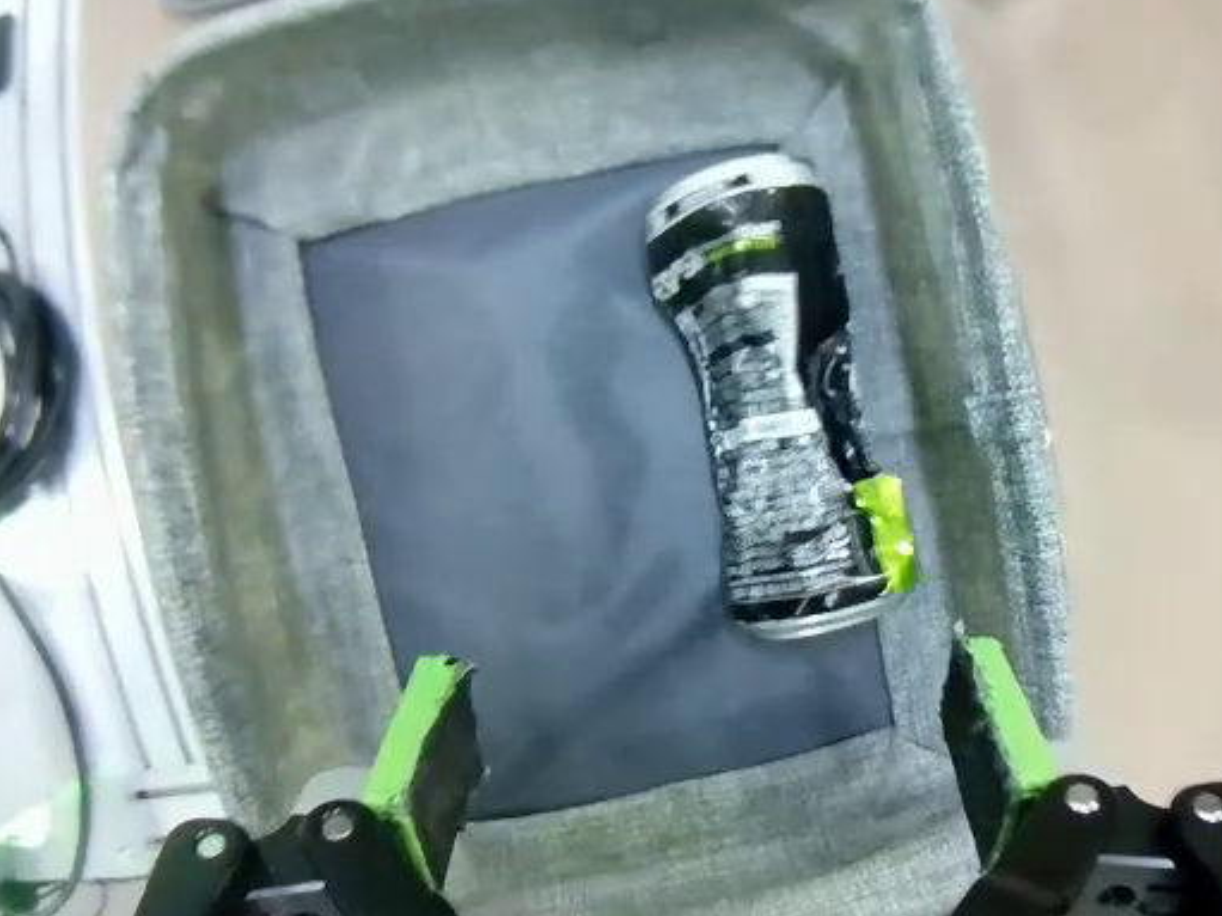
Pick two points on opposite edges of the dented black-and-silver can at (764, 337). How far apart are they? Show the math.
Actual size ≈ 12.9 cm
Edges: (724, 164), (833, 630)
Size in the image = √((833 - 724)² + (630 - 164)²) = 479 px
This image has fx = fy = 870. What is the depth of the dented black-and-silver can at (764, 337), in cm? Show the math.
Distance = focal length × actual size / size in the image = 870 × 12.9 / 479 = 23.4 cm
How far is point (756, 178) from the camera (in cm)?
22.4
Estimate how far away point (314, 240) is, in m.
0.263
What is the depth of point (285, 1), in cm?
18.5
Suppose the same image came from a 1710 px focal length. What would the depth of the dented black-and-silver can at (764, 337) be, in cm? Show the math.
Distance = focal length × actual size / size in the image = 1710 × 12.9 / 479 = 46.1 cm
